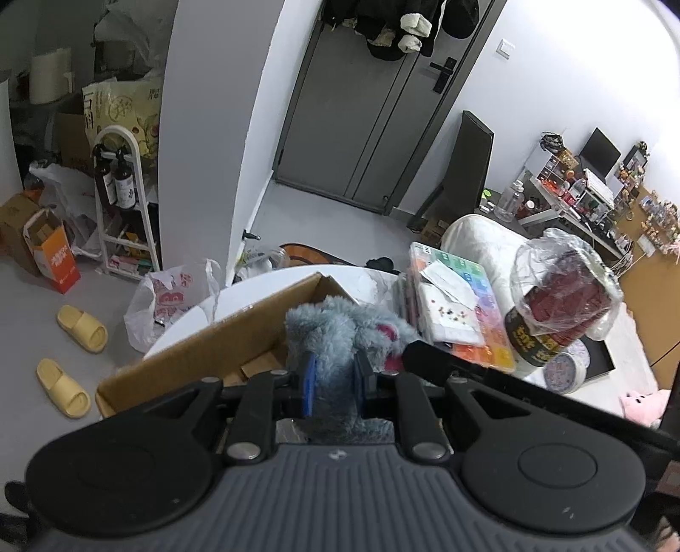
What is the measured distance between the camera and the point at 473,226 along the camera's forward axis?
4.113ft

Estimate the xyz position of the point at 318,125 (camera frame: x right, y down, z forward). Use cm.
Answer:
(-9.6, -85.3, 155.1)

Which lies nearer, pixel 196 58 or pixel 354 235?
pixel 196 58

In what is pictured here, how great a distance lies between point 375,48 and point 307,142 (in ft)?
2.161

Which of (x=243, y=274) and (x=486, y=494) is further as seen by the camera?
(x=243, y=274)

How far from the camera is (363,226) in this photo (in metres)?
1.784

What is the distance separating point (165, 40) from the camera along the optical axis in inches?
23.31

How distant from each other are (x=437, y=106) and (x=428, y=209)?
63.0 centimetres

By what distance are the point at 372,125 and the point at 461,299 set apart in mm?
1457

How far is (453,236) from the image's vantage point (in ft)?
4.357

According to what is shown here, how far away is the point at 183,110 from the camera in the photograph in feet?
2.063

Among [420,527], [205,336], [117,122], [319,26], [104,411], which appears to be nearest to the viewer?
[420,527]

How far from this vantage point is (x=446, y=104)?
1393 mm

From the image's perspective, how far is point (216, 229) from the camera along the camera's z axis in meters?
0.912

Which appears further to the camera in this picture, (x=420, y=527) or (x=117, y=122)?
(x=117, y=122)

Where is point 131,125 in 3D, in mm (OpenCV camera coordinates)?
(-549, -426, 638)

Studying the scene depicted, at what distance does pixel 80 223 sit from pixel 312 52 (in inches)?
50.62

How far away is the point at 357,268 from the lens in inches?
17.66

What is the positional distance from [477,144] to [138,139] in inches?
53.46

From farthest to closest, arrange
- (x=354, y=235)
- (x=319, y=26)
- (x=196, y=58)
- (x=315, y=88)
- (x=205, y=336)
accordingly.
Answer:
(x=354, y=235), (x=315, y=88), (x=319, y=26), (x=196, y=58), (x=205, y=336)

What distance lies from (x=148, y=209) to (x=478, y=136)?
1.395 metres

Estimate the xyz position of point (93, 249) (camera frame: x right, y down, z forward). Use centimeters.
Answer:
(-90.4, -13.1, 92.0)

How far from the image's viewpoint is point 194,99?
61.2 centimetres
